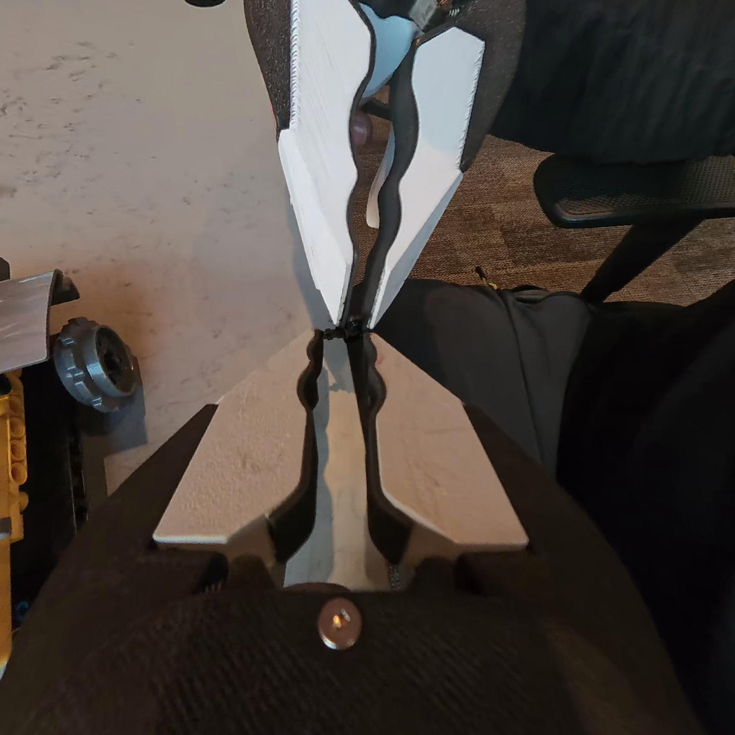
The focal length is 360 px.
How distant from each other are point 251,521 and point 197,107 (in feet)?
0.931

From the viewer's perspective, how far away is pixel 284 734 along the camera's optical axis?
40 millimetres

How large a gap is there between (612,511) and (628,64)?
262mm

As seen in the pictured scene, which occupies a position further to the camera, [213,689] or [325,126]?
[325,126]

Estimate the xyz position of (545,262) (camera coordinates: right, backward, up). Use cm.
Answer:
(51.8, -111.2, 30.8)

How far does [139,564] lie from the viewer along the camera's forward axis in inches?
2.27

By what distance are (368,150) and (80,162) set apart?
118.0 centimetres

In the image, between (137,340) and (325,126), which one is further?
(137,340)

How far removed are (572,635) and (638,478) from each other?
0.641 ft

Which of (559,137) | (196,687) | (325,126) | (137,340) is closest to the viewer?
(196,687)

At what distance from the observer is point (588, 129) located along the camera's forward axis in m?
0.261

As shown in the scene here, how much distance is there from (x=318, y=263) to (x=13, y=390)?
116mm

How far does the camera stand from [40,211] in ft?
0.633

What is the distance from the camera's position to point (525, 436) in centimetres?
26.7

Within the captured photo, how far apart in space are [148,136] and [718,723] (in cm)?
42.4

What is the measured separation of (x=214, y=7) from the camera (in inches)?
11.30

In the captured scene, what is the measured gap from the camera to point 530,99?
249 millimetres

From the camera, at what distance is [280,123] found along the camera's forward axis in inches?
4.36

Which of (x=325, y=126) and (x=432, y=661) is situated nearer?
(x=432, y=661)

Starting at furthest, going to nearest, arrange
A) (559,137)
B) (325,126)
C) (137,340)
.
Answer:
(559,137), (137,340), (325,126)

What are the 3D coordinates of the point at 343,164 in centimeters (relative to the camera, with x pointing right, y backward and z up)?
(-0.8, -11.8, 6.6)

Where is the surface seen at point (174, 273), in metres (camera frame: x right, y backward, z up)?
(-0.104, -0.187, 0.050)

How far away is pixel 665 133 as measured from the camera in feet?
0.815
